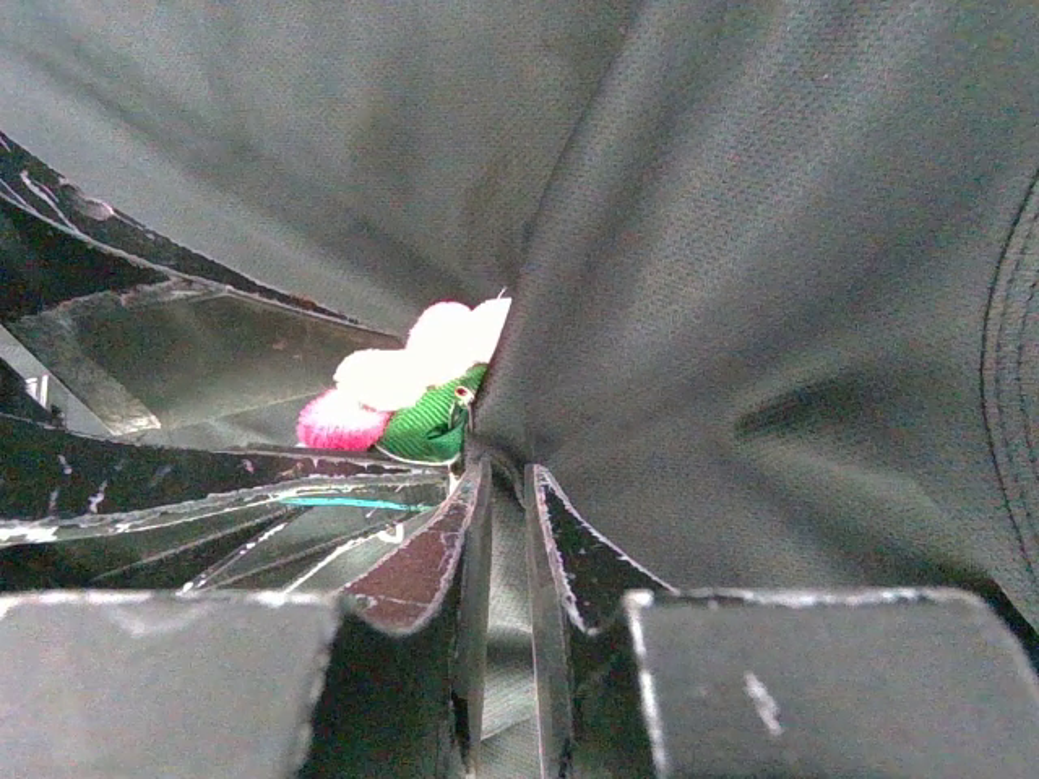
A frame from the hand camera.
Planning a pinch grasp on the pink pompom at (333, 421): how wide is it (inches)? 0.4 inches
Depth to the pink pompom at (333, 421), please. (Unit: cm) 13.9 centimeters
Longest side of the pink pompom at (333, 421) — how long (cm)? 1.8 centimeters
